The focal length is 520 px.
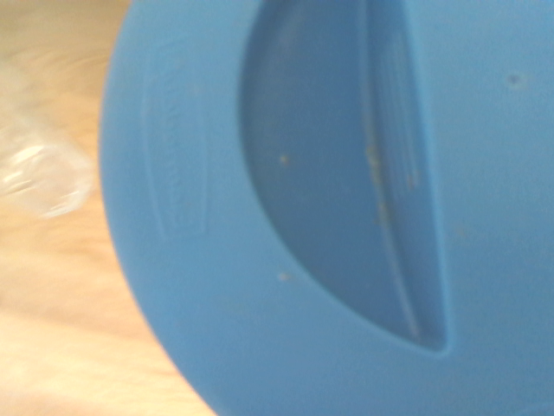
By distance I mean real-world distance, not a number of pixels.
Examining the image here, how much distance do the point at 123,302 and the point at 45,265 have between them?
7.2 centimetres

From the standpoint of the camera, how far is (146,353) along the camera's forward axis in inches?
16.51

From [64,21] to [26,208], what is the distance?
180 millimetres

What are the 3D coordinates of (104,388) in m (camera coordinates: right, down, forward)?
(-0.136, 0.145, 0.414)

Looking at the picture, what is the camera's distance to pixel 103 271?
1.421 ft

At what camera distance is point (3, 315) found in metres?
0.426

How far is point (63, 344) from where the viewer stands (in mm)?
421

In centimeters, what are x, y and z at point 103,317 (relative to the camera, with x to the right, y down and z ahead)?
(-14.0, 9.2, 42.4)

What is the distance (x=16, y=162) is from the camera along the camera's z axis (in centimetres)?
45.7

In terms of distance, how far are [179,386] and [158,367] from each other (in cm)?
2.2

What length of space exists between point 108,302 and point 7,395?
0.102m

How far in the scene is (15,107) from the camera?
470 millimetres

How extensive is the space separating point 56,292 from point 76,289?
0.052 feet

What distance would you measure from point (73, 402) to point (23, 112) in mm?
251

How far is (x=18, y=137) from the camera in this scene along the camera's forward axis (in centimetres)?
46.3

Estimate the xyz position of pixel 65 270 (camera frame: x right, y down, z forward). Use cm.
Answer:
(-17.4, 5.5, 43.3)

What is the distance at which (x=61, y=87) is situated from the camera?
475 millimetres

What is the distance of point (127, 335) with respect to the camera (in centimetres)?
42.1
